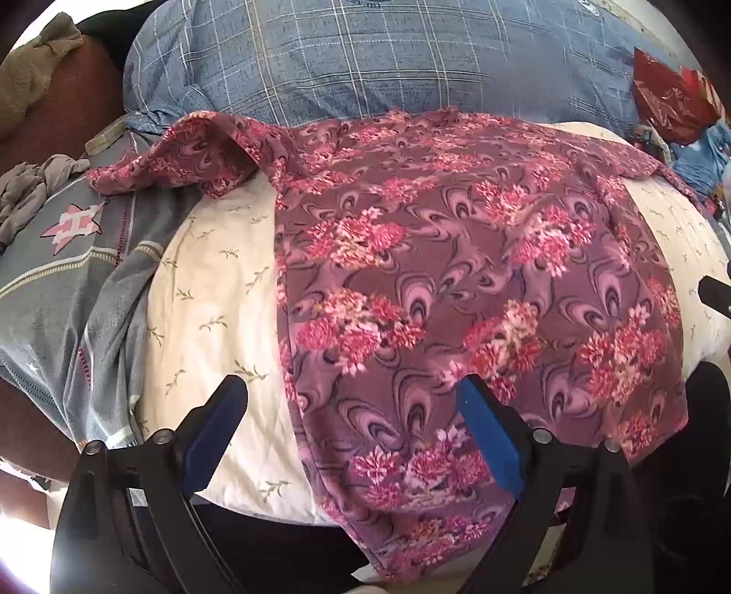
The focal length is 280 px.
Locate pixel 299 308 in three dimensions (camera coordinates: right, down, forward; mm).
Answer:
(-34, 5, 173)

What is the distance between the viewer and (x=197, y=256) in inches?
9.49

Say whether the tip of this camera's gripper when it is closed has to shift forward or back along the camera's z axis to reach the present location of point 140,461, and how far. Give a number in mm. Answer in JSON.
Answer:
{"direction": "back", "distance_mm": 80}

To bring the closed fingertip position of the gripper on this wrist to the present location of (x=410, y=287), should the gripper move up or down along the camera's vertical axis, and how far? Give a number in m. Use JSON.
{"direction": "up", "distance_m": 0.042}

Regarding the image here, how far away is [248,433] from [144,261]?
7.90 inches

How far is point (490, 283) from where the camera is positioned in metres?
0.154

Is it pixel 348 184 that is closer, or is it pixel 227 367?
pixel 227 367

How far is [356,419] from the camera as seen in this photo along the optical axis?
0.454 feet

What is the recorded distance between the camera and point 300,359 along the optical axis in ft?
0.514

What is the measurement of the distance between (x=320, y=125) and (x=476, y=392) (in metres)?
0.370

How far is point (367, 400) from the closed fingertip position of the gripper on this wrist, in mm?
22

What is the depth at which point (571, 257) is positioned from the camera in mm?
133

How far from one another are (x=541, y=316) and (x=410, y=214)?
0.116 m

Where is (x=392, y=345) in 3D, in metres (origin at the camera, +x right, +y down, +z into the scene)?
(0.021, 0.025, 0.153)

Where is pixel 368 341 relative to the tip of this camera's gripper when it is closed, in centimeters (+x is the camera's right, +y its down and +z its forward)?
(0.8, -1.2, 2.5)

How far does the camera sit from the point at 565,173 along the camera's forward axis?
0.215m

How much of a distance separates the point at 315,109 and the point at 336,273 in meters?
0.363

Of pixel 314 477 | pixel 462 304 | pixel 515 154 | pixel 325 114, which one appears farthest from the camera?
pixel 325 114

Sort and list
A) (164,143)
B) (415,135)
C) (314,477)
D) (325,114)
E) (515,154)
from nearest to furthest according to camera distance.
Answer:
(314,477) < (164,143) < (515,154) < (415,135) < (325,114)

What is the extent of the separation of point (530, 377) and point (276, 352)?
151 millimetres

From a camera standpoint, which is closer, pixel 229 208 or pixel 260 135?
pixel 260 135

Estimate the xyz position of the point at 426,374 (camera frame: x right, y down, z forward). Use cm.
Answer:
(3.8, 3.9, 14.2)

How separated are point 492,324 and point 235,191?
305 mm

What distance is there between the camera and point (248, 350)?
177 mm

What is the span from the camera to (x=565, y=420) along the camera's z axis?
117mm

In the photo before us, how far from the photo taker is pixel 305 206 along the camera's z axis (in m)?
0.227
